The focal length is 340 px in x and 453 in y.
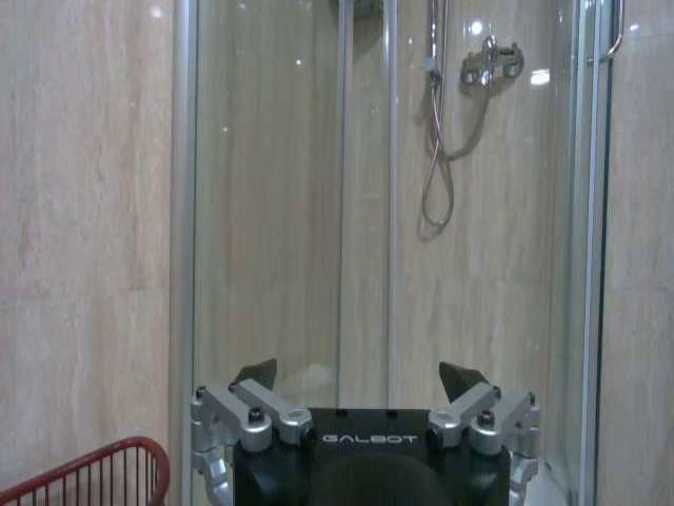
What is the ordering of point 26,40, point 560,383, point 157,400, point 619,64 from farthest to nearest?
point 619,64
point 560,383
point 157,400
point 26,40

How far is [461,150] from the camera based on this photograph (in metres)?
1.254

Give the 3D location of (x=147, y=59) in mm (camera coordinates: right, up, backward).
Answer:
(-369, 275, -656)

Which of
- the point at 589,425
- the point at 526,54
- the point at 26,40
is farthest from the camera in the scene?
the point at 526,54

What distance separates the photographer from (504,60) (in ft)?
3.934

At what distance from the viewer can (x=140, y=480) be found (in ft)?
1.989

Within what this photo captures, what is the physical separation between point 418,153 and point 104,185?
3.358ft

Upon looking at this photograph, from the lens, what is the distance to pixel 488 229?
1207 millimetres

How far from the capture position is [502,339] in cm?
117.3

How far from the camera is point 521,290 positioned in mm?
1157

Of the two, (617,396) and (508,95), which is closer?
(617,396)

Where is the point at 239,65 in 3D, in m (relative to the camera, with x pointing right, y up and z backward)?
(-0.213, 0.291, -0.718)

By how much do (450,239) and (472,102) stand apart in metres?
0.379

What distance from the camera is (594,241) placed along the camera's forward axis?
76.5 cm

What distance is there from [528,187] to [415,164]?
39.0 centimetres

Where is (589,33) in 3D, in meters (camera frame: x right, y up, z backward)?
(0.575, 0.381, -0.800)

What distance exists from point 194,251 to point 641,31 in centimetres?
137.0

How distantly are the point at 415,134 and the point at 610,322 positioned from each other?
2.586 ft

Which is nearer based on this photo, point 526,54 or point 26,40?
point 26,40

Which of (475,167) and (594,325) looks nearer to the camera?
(594,325)

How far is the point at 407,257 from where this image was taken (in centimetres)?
131.0

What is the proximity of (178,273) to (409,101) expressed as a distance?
987mm

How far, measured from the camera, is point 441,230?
1.267 metres
